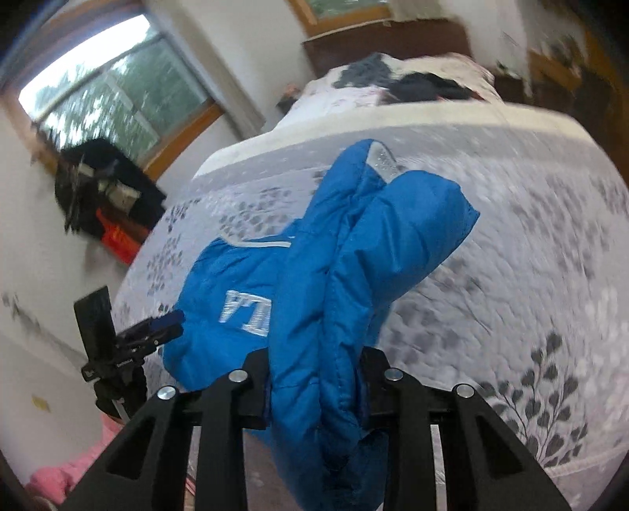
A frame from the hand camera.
[request] Judging by depth only, is the spot at column 150, row 335 nearer to the viewer than the jacket near column 338, row 283?
[reply] No
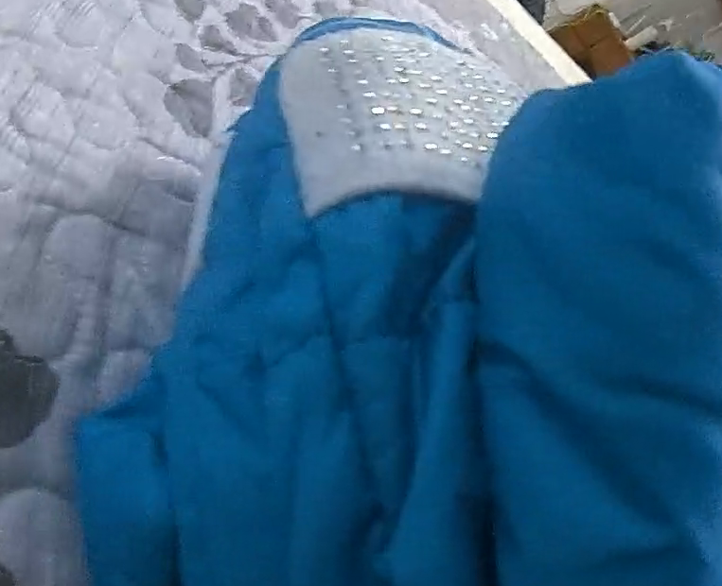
[request] Judging by depth only, is the spot at column 711, row 28 nearer to the viewer than the spot at column 287, row 297?
[reply] No
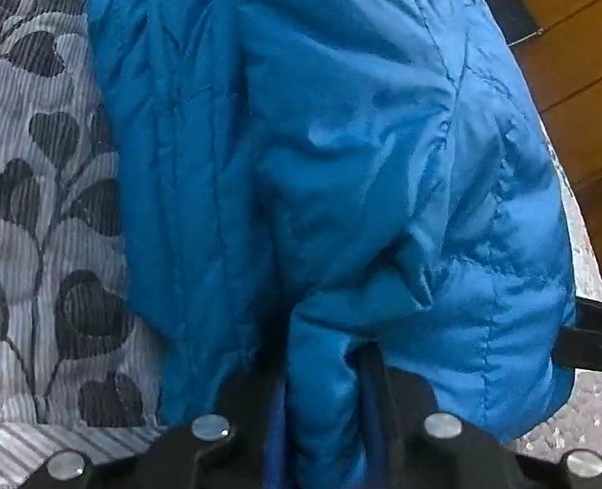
[request] Judging by depth only, is the spot at column 11, row 467 nearer to the viewer than the spot at column 166, row 374?
[reply] Yes
